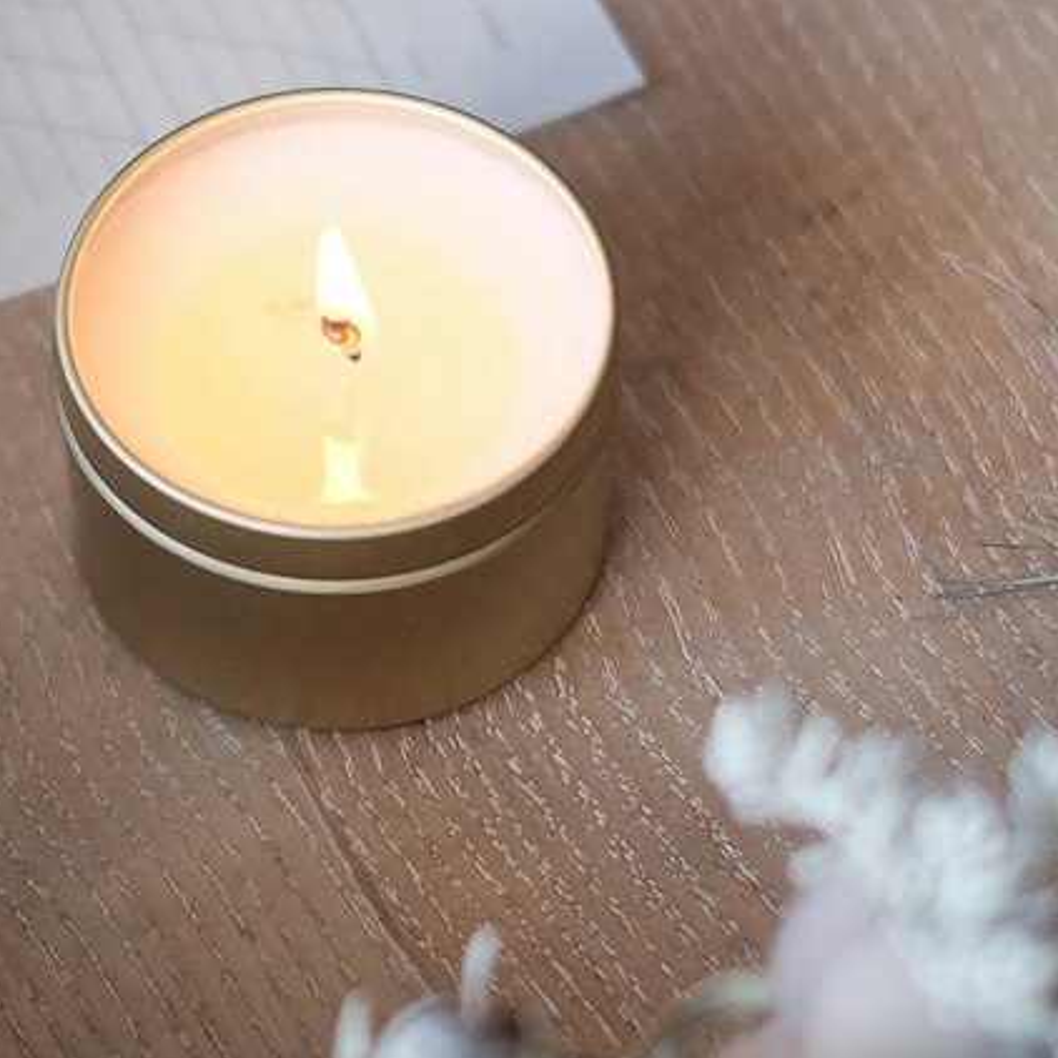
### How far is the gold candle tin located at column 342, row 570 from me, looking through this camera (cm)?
Roughly 53 centimeters.

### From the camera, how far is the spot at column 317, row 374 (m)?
That's 0.57 meters.

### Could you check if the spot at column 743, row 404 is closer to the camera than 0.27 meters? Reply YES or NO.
NO

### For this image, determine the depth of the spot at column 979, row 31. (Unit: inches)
Approximately 24 inches.

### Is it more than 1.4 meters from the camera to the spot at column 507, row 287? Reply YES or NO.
NO

